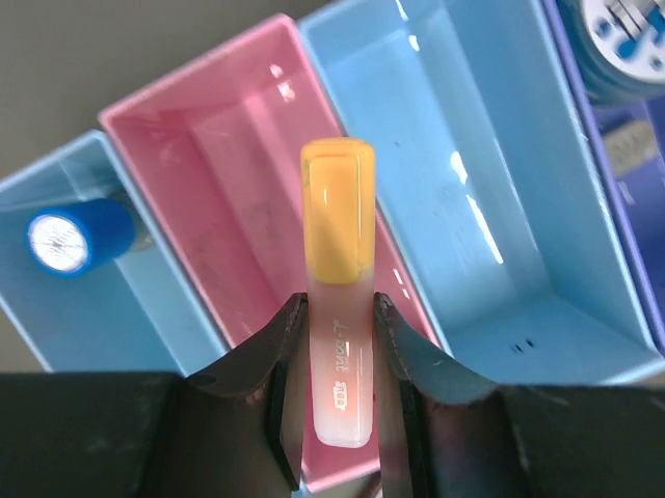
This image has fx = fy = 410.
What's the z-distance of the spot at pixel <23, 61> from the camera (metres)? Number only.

0.20

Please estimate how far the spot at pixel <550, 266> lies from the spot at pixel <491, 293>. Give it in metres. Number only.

0.03

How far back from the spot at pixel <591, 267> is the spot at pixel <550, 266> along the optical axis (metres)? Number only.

0.04

